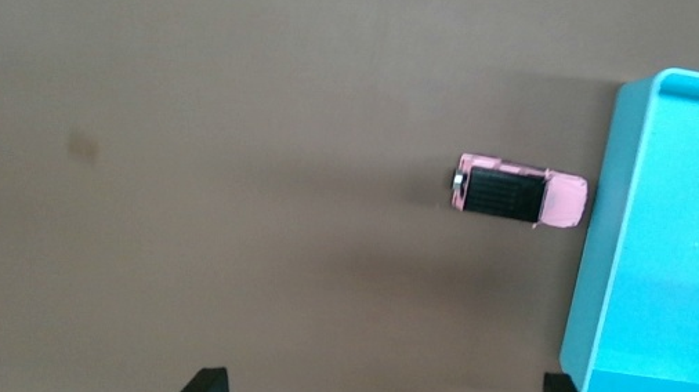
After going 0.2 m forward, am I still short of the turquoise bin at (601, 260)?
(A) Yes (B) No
(A) Yes

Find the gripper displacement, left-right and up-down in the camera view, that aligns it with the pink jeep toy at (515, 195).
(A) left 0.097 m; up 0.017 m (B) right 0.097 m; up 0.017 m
(B) right 0.097 m; up 0.017 m

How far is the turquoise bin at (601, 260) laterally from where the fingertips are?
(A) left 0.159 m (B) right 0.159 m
(B) right 0.159 m

